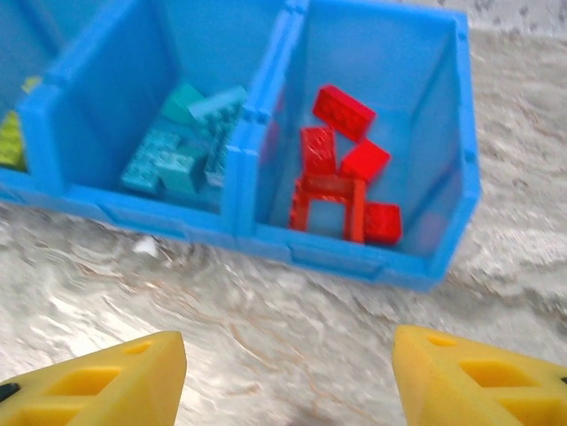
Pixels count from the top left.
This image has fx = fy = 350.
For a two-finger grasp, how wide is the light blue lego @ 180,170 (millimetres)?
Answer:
around 42 mm
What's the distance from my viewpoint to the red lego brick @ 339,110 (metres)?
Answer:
around 0.356 m
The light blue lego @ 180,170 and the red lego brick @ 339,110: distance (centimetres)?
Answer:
around 17.2 cm
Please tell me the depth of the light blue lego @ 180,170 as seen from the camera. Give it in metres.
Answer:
around 0.301 m
